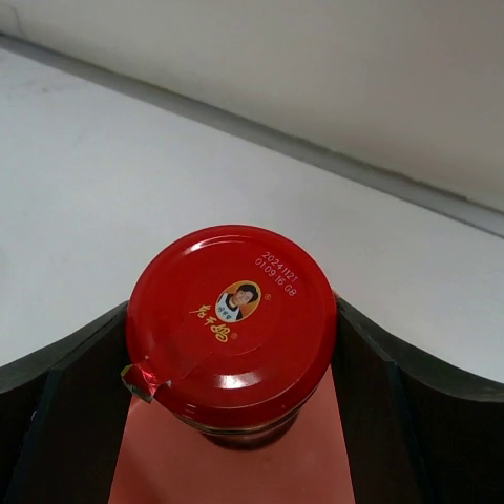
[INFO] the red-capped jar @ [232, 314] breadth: 6.3 centimeters.
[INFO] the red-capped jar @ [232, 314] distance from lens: 12.1 centimeters.
